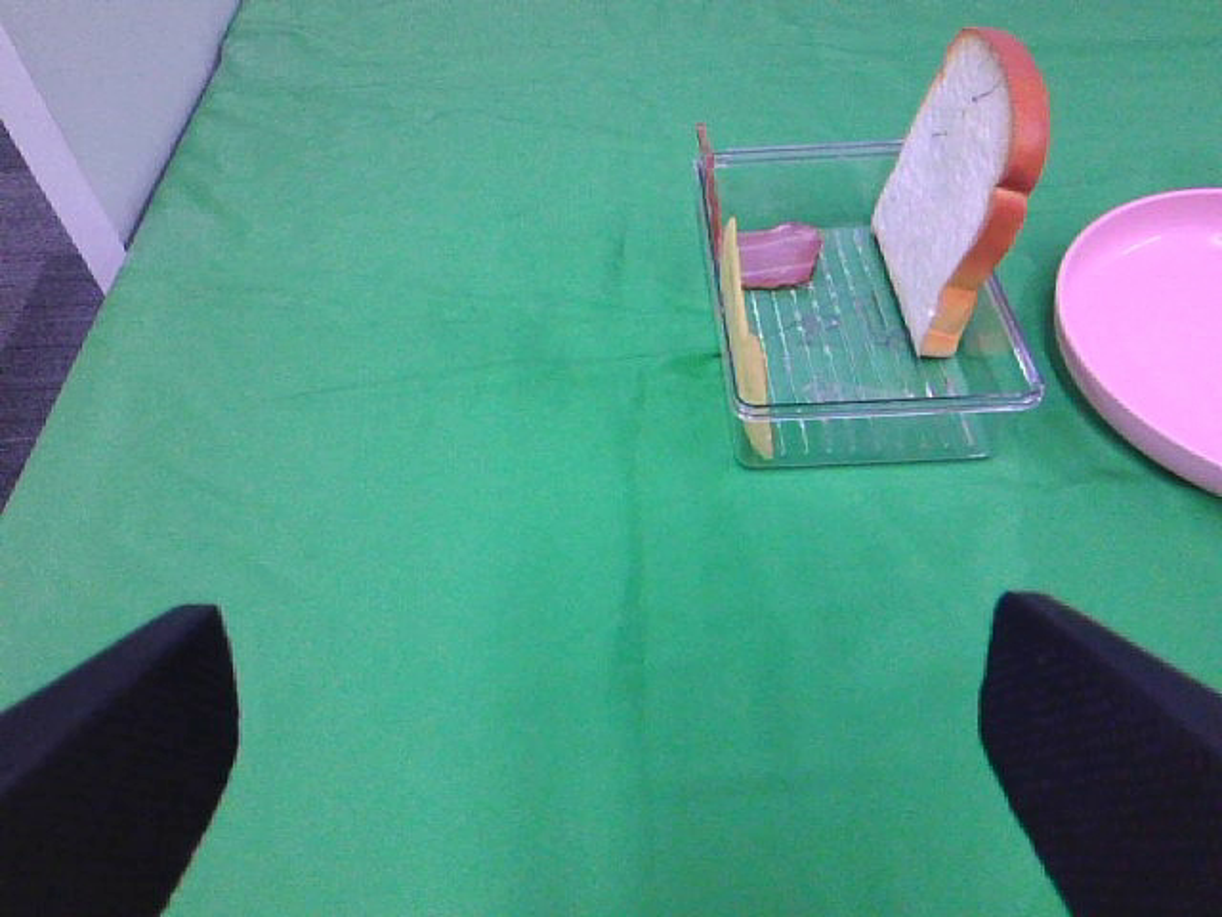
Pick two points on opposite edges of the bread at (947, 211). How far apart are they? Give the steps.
Physical size: about 13.3 cm
Opposite edges: (901, 308), (1027, 50)
Size in the image = sqrt((1027 - 901)^2 + (308 - 50)^2) = 287 px
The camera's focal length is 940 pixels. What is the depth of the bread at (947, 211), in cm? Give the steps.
Distance from the camera = focal length * physical size / size in the image = 940 * 13.3 / 287 = 43.6 cm
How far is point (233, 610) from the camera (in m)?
0.400
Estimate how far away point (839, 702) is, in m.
0.368
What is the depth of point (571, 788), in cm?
35.0
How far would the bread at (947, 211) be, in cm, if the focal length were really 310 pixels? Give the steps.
Distance from the camera = focal length * physical size / size in the image = 310 * 13.3 / 287 = 14.4 cm
